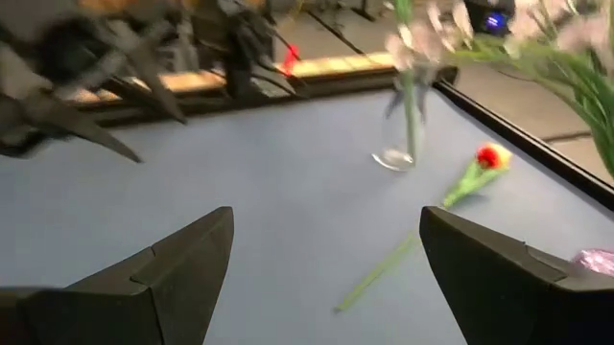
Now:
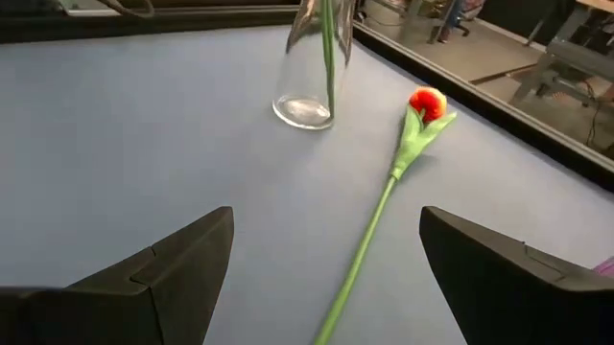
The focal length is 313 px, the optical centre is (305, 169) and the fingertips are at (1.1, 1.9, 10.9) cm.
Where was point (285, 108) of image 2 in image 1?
[382, 155]
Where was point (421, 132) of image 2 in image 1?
[477, 177]
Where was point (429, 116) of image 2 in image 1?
[488, 166]
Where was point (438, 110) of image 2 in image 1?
[497, 162]
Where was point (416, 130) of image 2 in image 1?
[472, 175]
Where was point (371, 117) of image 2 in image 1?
[444, 164]
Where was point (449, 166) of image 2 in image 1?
[498, 203]
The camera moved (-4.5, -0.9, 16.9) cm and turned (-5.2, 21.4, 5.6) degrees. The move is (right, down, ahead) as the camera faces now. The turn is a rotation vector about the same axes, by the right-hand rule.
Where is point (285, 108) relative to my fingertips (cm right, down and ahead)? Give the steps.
In image 1: (382, 155)
Lens distortion: small
Corrected for the turn = (382, 155) rotated by (5.2, -21.4, -5.6) degrees = (260, 125)
Parallax in x = 260 − 285 = -25 px
Pixels from centre = 260 − 305 = -45 px
Depth = (focal length × move right − pixels from centre × move ahead) / parallax = (313 × (-4.5) − (-45) × 16.9) / (-25) = (-1408.5 − (-760.5)) / (-25) = -648 / (-25) = 25.9 cm
Right of the camera = (x − centre x) × depth / focal length = (285 − 305) × 25.9 / 313 = -1.7 cm
Down from the camera = (y − centre y) × depth / focal length = (108 − 169) × 25.9 / 313 = -5.0 cm
From the fingertips = (right, down, depth) − fingertips = (-1.7, -5.0, 25.9) − (1.1, 1.9, 10.9) = (-2.8, -6.9, 15.0) cm
Would closing now pinch that exact spot? no
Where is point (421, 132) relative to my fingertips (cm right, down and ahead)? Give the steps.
In image 1: (477, 177)
Lens distortion: small
Corrected for the turn = (477, 177) rotated by (5.2, -21.4, -5.6) degrees = (345, 139)
Parallax in x = 345 − 421 = -76 px
Pixels from centre = 345 − 305 = 40 px
Depth = (focal length × move right − pixels from centre × move ahead) / parallax = (313 × (-4.5) − 40 × 16.9) / (-76) = (-1408.5 − 676) / (-76) = -2084.5 / (-76) = 27.4 cm
Right of the camera = (x − centre x) × depth / focal length = (421 − 305) × 27.4 / 313 = 10.2 cm
Down from the camera = (y − centre y) × depth / focal length = (132 − 169) × 27.4 / 313 = -3.2 cm
From the fingertips = (right, down, depth) − fingertips = (10.2, -3.2, 27.4) − (1.1, 1.9, 10.9) = (9.1, -5.1, 16.5) cm
Would closing now pinch that exact spot? no
